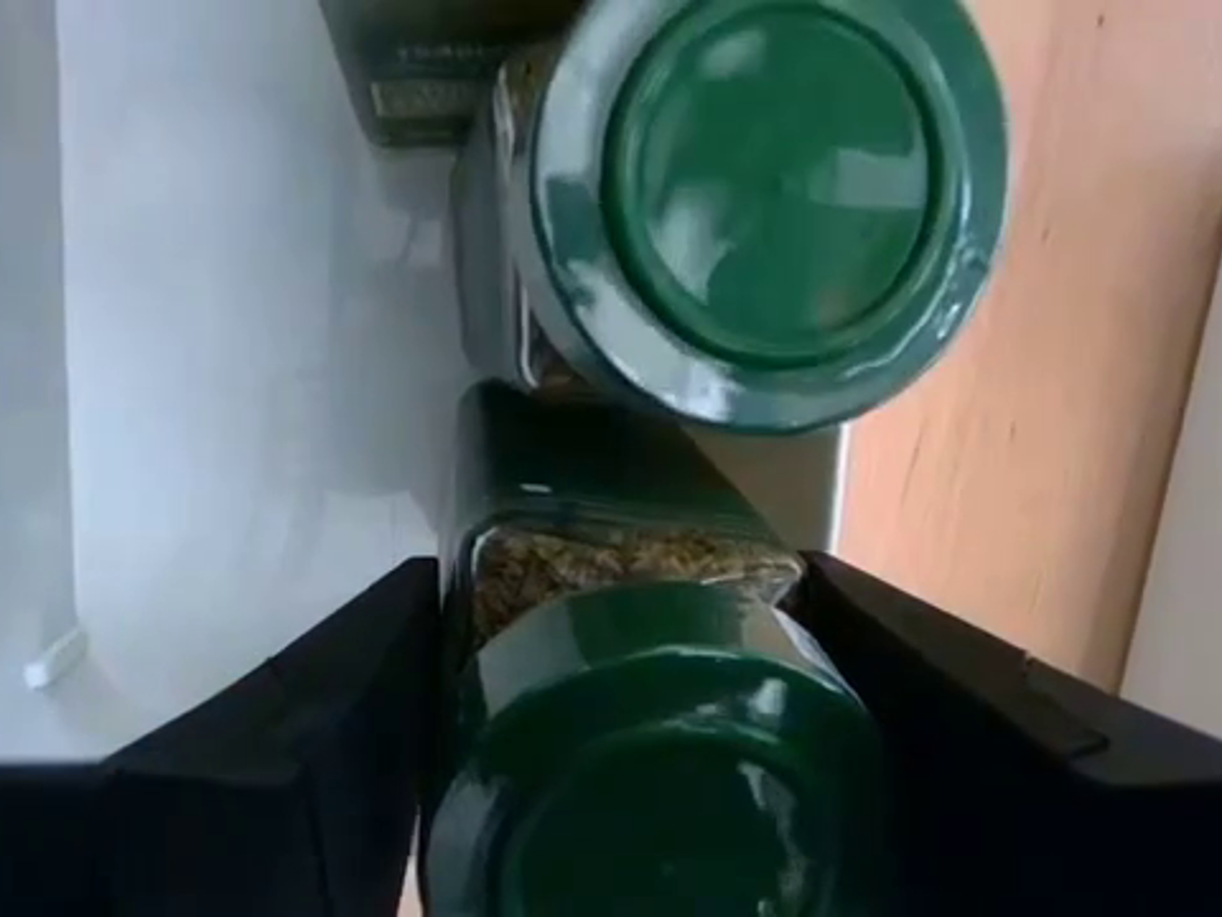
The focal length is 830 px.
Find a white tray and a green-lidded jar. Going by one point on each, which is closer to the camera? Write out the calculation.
White tray: at (171, 373), depth ~ 17.3 cm
Green-lidded jar: at (660, 765), depth ~ 6.8 cm
Compare the depths: 6.8 < 17.3
Closer: green-lidded jar
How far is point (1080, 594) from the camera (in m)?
0.207
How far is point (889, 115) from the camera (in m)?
0.071
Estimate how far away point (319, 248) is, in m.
0.172
